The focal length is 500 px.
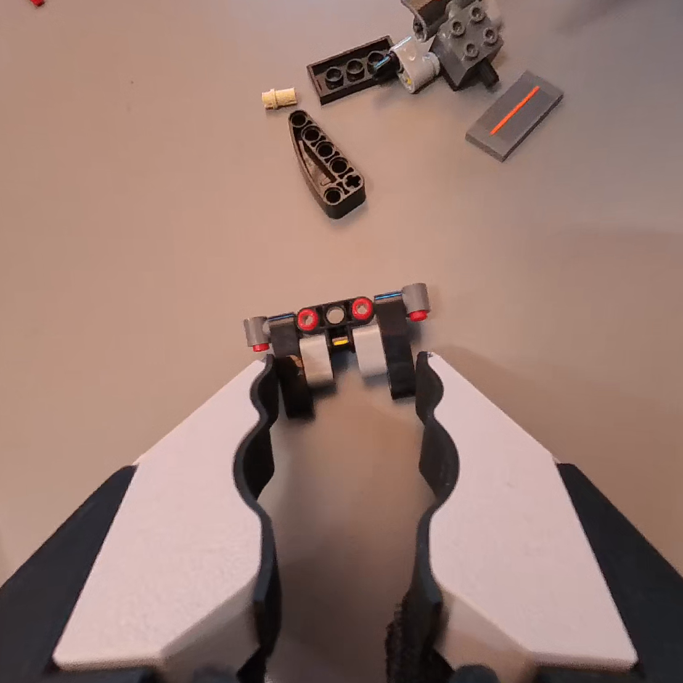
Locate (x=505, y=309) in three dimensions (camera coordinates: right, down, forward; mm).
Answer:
(52, -9, 158)

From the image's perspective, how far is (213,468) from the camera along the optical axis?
9.0cm

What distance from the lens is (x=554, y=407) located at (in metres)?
0.145

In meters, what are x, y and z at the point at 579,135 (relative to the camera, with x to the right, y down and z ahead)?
(0.080, -0.067, 0.177)

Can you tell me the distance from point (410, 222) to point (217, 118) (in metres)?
0.084

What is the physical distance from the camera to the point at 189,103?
201 millimetres

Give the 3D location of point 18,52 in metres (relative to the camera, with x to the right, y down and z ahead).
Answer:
(-0.129, -0.112, 0.220)

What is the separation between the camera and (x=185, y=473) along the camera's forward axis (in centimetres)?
8.8

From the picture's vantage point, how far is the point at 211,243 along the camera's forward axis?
0.585 ft

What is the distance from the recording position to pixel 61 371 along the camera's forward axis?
0.167 meters

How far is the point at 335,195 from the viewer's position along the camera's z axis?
174mm

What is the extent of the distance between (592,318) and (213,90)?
15.9 cm

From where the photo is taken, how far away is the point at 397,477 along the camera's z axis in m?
0.142

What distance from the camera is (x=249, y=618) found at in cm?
6.5
